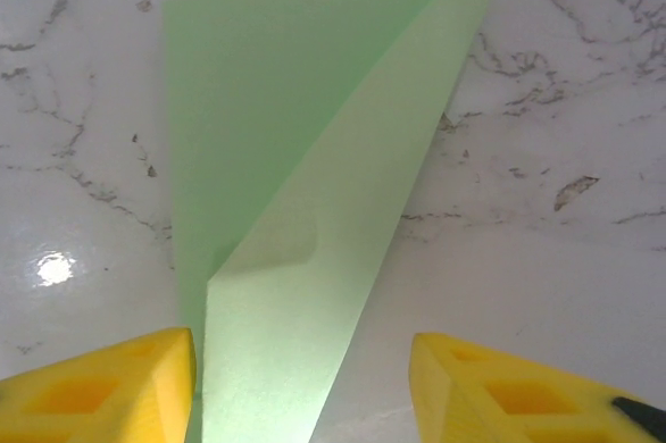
Query: quick one: wrist camera frame, up or down for the fingers to point at the paper at pixel (x=308, y=93)
Result: up
Query: tcp to the paper at pixel (x=308, y=93) along the approach axis, how far
Report lengths in inches. Roughly is fine.
Result: 2 in
